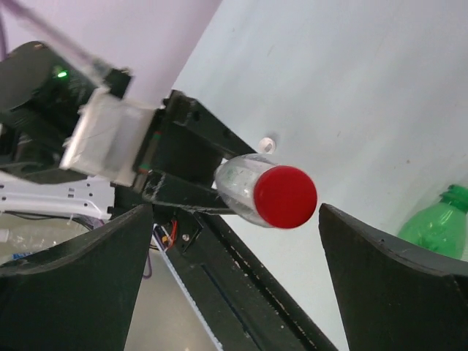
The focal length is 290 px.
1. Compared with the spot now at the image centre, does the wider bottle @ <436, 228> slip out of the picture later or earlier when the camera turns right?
later
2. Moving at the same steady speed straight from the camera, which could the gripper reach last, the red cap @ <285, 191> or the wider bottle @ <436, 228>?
the wider bottle
